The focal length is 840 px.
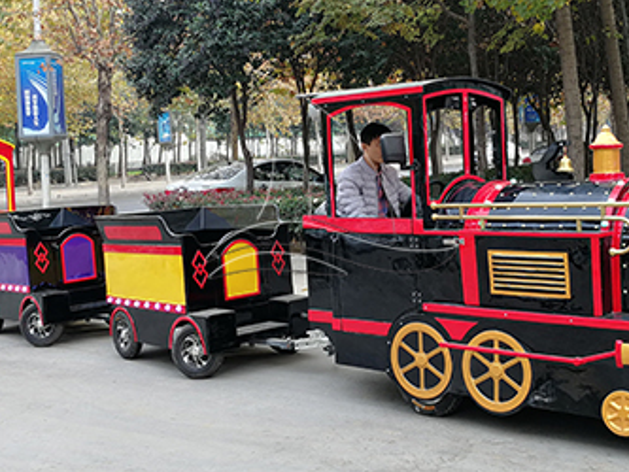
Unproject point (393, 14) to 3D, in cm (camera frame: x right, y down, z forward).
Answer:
(123, -343, 1271)

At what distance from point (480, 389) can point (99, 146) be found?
11464mm

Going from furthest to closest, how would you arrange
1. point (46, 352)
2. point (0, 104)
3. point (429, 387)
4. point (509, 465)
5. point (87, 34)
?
1. point (0, 104)
2. point (87, 34)
3. point (46, 352)
4. point (429, 387)
5. point (509, 465)

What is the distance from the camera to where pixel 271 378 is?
712 centimetres

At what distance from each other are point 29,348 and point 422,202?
16.5 feet

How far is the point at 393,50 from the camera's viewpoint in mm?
16275

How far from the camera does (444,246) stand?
5.57 metres

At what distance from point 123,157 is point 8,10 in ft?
68.1

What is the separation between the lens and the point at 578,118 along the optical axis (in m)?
12.7

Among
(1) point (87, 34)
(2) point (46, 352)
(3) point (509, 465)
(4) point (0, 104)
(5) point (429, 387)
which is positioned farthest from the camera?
(4) point (0, 104)

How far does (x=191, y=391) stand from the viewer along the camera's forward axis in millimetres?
6799

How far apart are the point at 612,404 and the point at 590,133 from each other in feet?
71.9

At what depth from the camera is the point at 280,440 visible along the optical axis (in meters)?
5.49

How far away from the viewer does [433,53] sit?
18.0 meters

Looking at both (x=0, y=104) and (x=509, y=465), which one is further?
(x=0, y=104)

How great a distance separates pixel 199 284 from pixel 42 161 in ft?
20.7

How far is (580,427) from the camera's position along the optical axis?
17.9ft

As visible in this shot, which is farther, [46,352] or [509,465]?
[46,352]

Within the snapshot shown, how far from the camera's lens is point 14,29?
1870 centimetres

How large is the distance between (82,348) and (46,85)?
5.32 metres

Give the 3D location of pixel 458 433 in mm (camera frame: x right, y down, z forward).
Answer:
(924, 1263, 5472)

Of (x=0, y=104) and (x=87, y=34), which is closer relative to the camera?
(x=87, y=34)

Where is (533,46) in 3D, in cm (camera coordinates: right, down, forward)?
(488, -422, 1830)
